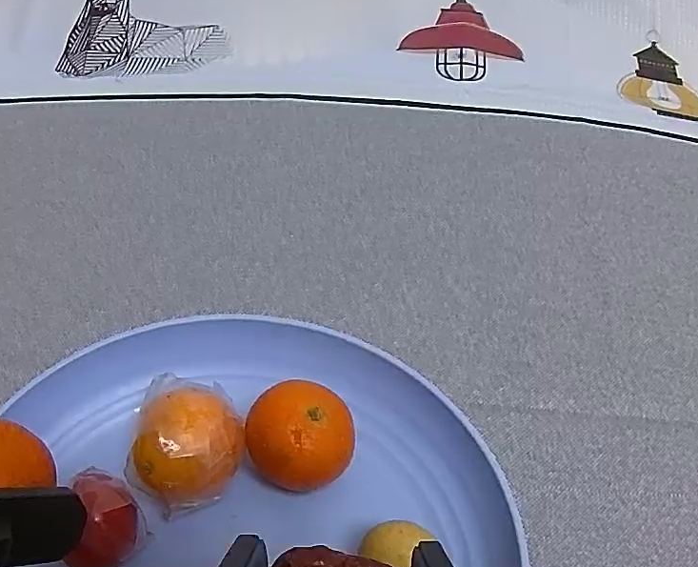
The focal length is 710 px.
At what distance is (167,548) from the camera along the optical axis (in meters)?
0.226

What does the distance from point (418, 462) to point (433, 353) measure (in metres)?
0.060

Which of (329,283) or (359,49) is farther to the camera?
(359,49)

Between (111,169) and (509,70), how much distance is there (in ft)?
0.829

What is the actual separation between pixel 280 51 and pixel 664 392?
322 millimetres

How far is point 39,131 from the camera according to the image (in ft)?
1.350

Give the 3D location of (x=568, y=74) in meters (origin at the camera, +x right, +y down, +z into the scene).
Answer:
(0.143, -0.141, 0.443)

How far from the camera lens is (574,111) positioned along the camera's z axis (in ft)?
1.377

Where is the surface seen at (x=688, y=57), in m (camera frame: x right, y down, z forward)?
(0.237, -0.167, 0.450)

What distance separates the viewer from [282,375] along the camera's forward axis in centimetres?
26.6

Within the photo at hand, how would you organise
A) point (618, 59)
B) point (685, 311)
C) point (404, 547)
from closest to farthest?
point (404, 547), point (685, 311), point (618, 59)

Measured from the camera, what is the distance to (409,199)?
1.182 ft

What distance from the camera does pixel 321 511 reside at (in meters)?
0.237

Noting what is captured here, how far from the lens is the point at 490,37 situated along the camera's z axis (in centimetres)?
45.4

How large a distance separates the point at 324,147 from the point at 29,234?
0.164 metres

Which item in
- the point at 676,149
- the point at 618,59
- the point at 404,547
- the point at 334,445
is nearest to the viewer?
the point at 404,547

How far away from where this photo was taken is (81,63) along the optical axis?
18.16 inches

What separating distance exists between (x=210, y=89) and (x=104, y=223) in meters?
0.129

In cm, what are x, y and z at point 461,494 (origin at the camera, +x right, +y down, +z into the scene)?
(3.8, 7.1, 23.3)

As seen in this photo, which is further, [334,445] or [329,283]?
[329,283]

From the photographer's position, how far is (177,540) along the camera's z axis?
22.8 centimetres

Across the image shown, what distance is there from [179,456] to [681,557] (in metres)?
0.182

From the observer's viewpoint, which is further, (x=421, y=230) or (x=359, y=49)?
(x=359, y=49)
